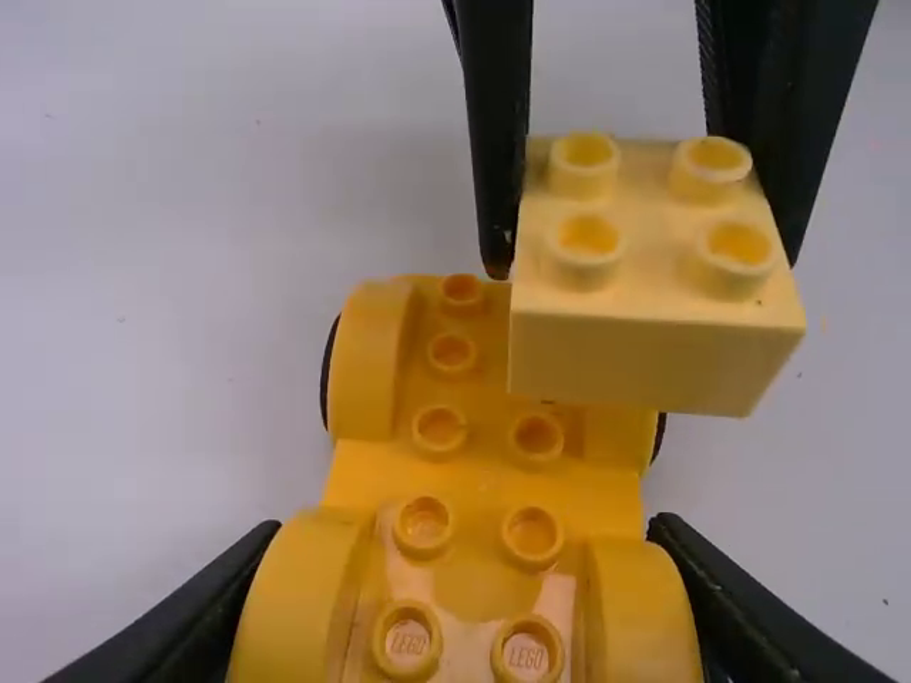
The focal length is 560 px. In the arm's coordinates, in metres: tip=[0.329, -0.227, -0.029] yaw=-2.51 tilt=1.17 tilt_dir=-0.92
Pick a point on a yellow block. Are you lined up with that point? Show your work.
Yellow block: pixel (656, 299)
Where the gripper would land if lowered vertically: (470, 548)
Error right in the image: about 0.023 m
Error up in the image: about 0.010 m
Image right, in the arm's axes = (cos(yaw), sin(yaw)) = (cos(-2.51), sin(-2.51)) = (-0.807, -0.590)
Image up, in the arm's axes = (-sin(yaw), cos(yaw)) = (0.590, -0.807)
Move = error right * image right + error up * image up = 0.023 * (-0.807, -0.590) + 0.010 * (0.590, -0.807) = (-0.013, -0.022) m
Goal = tip + move = (0.329, -0.227) + (-0.013, -0.022) = (0.316, -0.249) m
Length of the move = sqrt((-0.013)^2 + (-0.022)^2) = 0.026 m
Lined up (within 0.02 m)? 0.026 >= 0.02, so no
